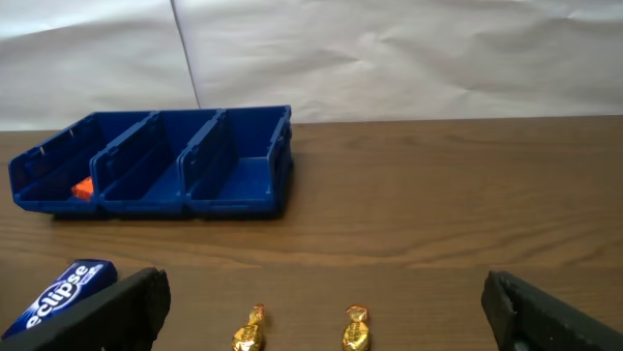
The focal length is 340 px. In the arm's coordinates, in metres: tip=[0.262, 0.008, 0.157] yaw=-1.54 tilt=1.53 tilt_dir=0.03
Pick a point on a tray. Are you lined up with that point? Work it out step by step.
Tray: at (238, 189)
Where the gripper would land if lowered straight down: below the image
Error right in the image: about -0.132 m
Error up in the image: about 0.288 m
Image right, in the arm's axes = (cos(yaw), sin(yaw)) = (cos(-1.54), sin(-1.54)) = (0.031, -1.000)
Image up, in the arm's axes = (-sin(yaw), cos(yaw)) = (1.000, 0.031)
Move = error right * image right + error up * image up = -0.132 * (0.031, -1.000) + 0.288 * (1.000, 0.031) = (0.284, 0.141) m
Goal = tip + move = (0.262, 0.008) + (0.284, 0.141) = (0.546, 0.149) m
Distance to move = sqrt(0.284^2 + 0.141^2) = 0.317 m
Lined up (within 0.02 m)? 0.317 >= 0.02, so no
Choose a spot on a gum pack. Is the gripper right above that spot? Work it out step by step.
Gum pack: at (57, 295)
Where the gripper would land if lowered straight down: below the image
Error right in the image: about -0.235 m
Error up in the image: about 0.109 m
Image right, in the arm's axes = (cos(yaw), sin(yaw)) = (cos(-1.54), sin(-1.54)) = (0.031, -1.000)
Image up, in the arm's axes = (-sin(yaw), cos(yaw)) = (1.000, 0.031)
Move = error right * image right + error up * image up = -0.235 * (0.031, -1.000) + 0.109 * (1.000, 0.031) = (0.102, 0.238) m
Goal = tip + move = (0.262, 0.008) + (0.102, 0.238) = (0.364, 0.246) m
Distance to move = sqrt(0.102^2 + 0.238^2) = 0.259 m
Lined up (within 0.02 m)? 0.259 >= 0.02, so no
